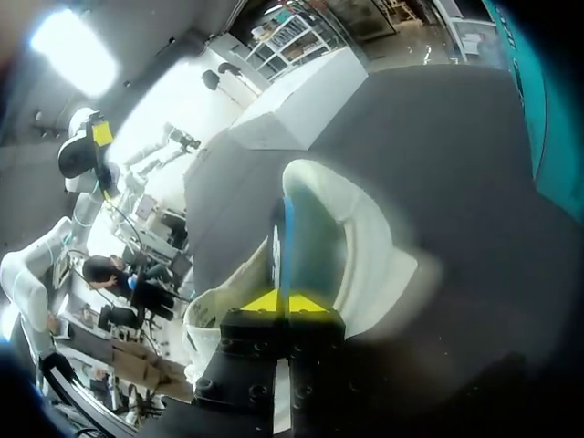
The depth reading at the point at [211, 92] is 11.4 feet.
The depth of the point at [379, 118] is 0.8 feet.
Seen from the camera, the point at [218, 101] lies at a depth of 12.0 feet.
